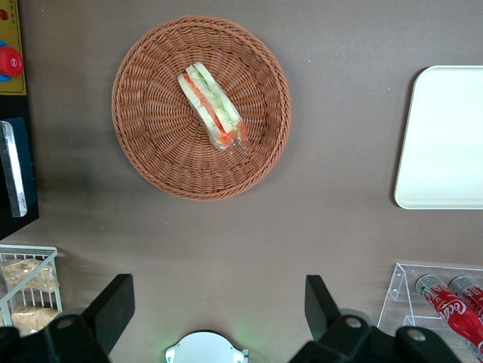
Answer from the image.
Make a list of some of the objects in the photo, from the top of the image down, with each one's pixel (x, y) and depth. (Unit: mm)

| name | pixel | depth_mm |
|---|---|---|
| round wicker basket | [156, 127] | 525 |
| wrapped sandwich | [226, 128] | 411 |
| white tray | [441, 166] | 561 |
| wrapped bread | [13, 271] | 597 |
| white wire basket | [19, 296] | 650 |
| clear plastic bin | [403, 305] | 669 |
| red soda bottle | [461, 319] | 541 |
| wrapped bread | [29, 321] | 638 |

